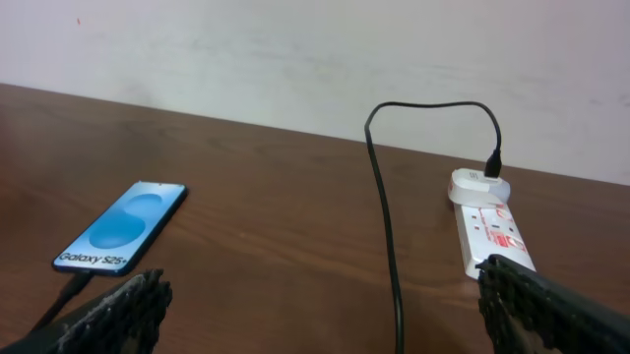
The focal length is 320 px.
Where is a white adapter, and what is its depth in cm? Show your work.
Position in the image: (477, 192)
Edge pixels: (457, 228), (511, 216)
Size in pixels = √((511 - 457)² + (228 - 216)²) = 55 px
Physical size ≈ 6.9 cm
Depth = focal length · physical size / size in pixels = 320 · 6.9 / 55 = 40.1 cm
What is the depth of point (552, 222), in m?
0.426
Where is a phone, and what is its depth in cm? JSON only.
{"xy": [105, 251], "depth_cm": 32.1}
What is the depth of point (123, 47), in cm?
65.9
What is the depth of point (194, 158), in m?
0.520
